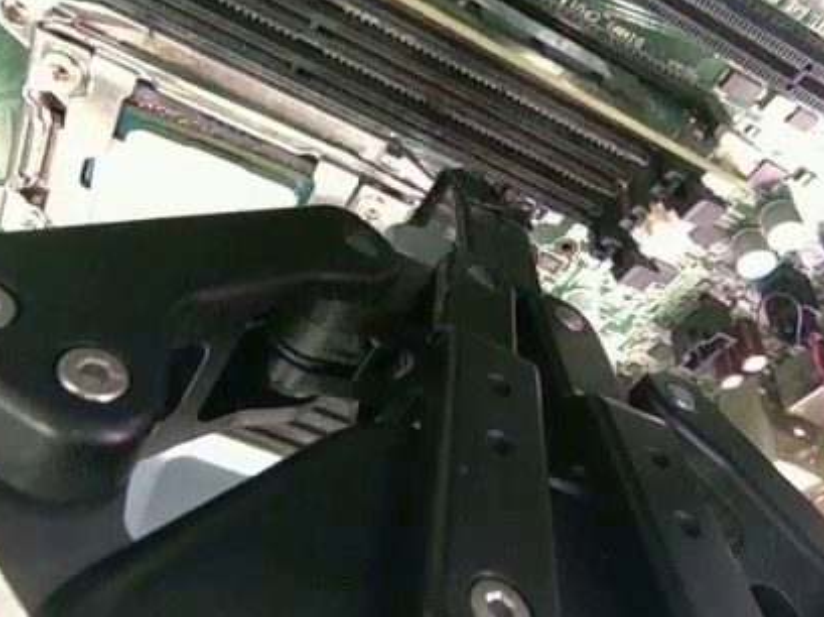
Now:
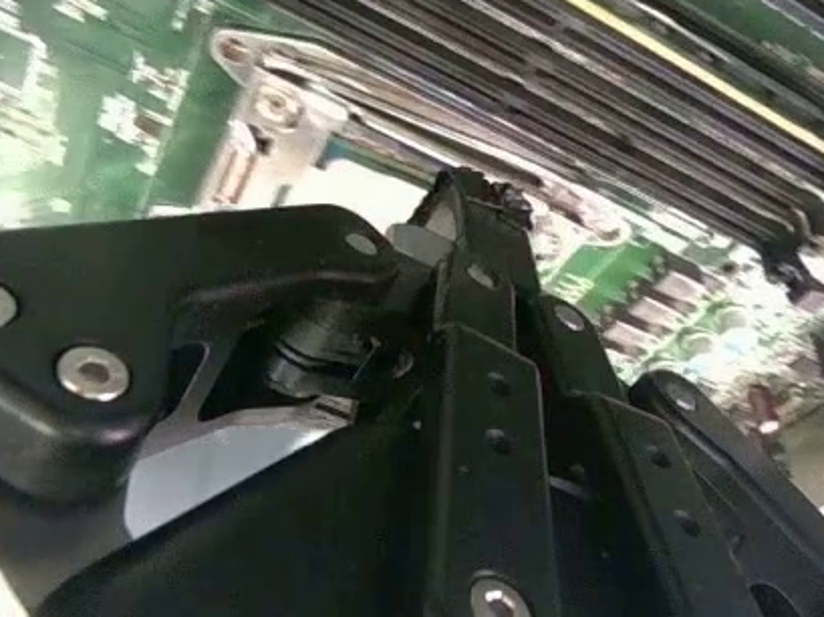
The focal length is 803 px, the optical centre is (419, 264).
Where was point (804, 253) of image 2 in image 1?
[627, 226]
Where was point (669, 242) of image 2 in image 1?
hidden
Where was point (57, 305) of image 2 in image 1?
on the gripper
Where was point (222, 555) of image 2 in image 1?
on the gripper
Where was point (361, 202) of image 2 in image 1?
[175, 177]
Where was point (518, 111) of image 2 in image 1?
[314, 76]
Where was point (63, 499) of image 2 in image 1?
on the gripper
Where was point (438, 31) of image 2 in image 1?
out of view
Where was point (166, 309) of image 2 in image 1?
on the gripper
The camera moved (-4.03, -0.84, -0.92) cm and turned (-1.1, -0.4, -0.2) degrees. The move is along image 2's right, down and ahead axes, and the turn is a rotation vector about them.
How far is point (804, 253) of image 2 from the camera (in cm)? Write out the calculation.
Same point in image 1: (627, 226)
Lens distortion: small
With the camera's turn undone = (627, 226) rotated by (1.1, 0.4, 0.2) degrees = (633, 211)
Disparity in x = 633 - 804 = -171 px
Pixels from centre = 633 - 419 = 214 px
Depth = (focal length * move right - pixels from centre * move ahead) / disparity = (803 * (-4.03) - 214 * (-0.92)) / (-171) = (-3236.09 - (-196.88)) / (-171) = -3039.21 / (-171) = 17.8 cm
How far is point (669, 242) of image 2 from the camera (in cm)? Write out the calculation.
Same point in image 1: hidden, so can't triangulate
Depth by eye ≈ 19.2 cm
